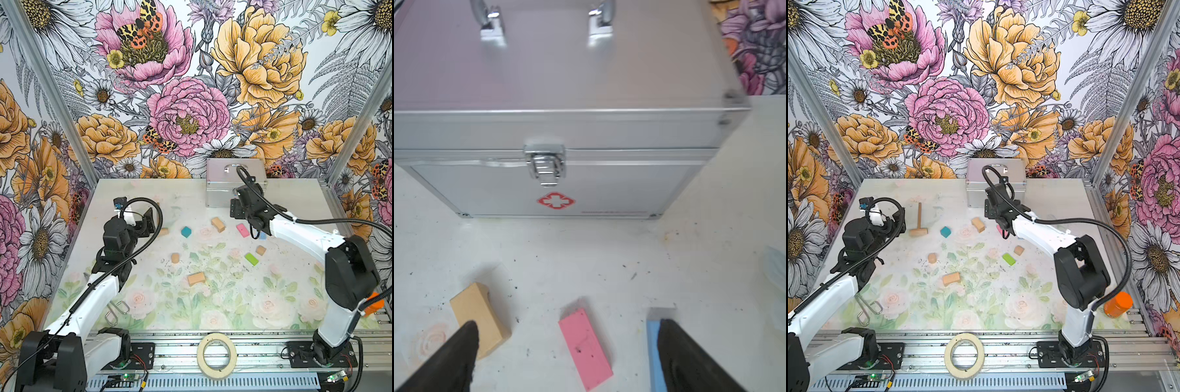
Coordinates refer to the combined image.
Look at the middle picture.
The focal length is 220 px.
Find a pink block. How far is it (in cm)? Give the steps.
Location: (586, 350)
Endpoints: (570, 355), (599, 343)
Size in the image = √((599 - 570)² + (355 - 343)²) = 31 px
Physical size ≈ 2.9 cm
Distance from the camera = focal length × physical size / size in the image = 220 × 2.9 / 31 = 20.6 cm
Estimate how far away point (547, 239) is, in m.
0.27
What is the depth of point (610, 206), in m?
0.24
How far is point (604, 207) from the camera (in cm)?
24.4
